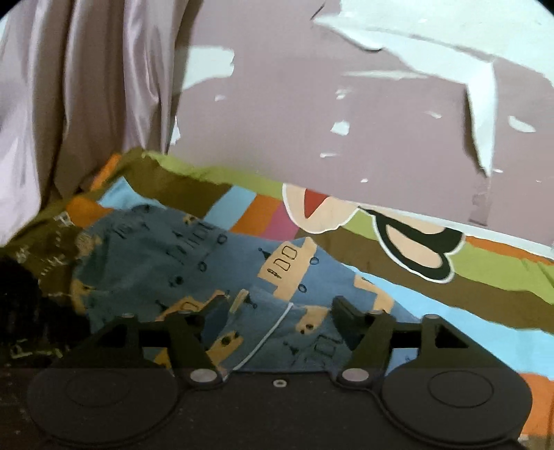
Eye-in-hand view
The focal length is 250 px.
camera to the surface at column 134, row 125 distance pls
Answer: Maybe 43.0 centimetres.
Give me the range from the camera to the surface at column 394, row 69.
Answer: Estimated at 31.0 centimetres.
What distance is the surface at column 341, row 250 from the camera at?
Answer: Roughly 30.7 centimetres.
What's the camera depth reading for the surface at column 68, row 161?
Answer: Depth: 38.0 centimetres.
